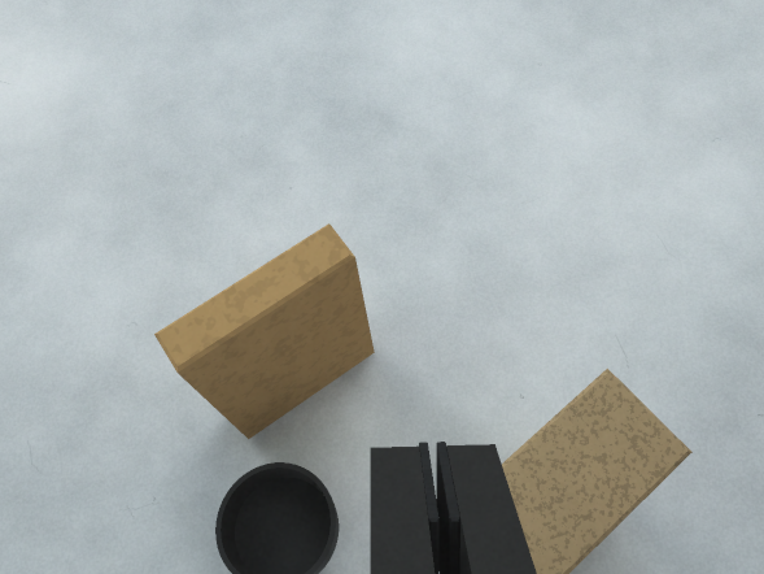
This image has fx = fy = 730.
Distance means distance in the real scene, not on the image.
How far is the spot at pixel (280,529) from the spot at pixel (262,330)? Around 6.9 centimeters.
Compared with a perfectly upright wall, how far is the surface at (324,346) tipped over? Around 0°.
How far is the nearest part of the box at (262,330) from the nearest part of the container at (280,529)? Around 1.2 centimeters.
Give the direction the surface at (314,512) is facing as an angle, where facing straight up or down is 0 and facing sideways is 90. Around 0°.
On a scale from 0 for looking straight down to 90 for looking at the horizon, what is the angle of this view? Around 23°.
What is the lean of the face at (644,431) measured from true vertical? Around 90°.
